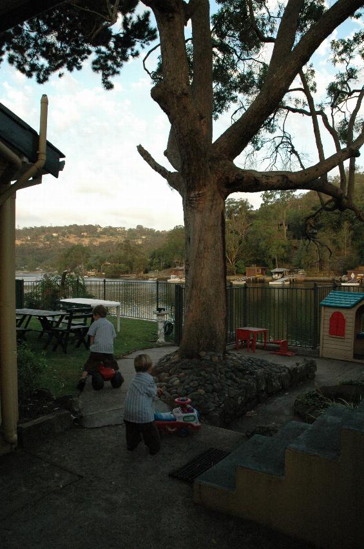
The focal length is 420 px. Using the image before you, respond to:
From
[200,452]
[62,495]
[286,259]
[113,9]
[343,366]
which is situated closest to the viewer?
[62,495]

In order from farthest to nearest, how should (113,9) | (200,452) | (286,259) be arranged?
(286,259), (113,9), (200,452)

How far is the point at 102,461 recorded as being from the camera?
4219mm

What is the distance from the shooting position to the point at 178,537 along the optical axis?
3.01 metres

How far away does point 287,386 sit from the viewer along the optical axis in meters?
7.99

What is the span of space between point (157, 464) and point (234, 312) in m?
9.12

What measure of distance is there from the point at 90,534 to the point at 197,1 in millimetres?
9116

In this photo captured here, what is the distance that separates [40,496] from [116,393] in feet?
10.1

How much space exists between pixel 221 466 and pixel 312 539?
100cm

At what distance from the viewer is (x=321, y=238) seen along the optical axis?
1351 inches

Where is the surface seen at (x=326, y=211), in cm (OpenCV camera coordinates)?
(420, -181, 1208)

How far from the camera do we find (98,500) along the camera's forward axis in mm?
3484

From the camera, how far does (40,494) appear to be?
11.7 ft

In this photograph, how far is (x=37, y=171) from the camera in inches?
171

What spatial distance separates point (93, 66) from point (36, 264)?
6217 cm

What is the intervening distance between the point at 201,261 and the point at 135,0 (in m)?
7.11

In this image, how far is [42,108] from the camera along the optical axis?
431 centimetres

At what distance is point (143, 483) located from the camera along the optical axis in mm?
3793

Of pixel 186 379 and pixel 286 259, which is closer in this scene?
pixel 186 379

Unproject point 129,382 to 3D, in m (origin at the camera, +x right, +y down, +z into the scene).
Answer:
(-0.93, 1.90, 7.36)

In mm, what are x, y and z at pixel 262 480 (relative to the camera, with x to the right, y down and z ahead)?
(605, 1550, 3133)

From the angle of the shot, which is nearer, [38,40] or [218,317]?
[218,317]

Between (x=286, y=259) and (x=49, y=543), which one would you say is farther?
(x=286, y=259)
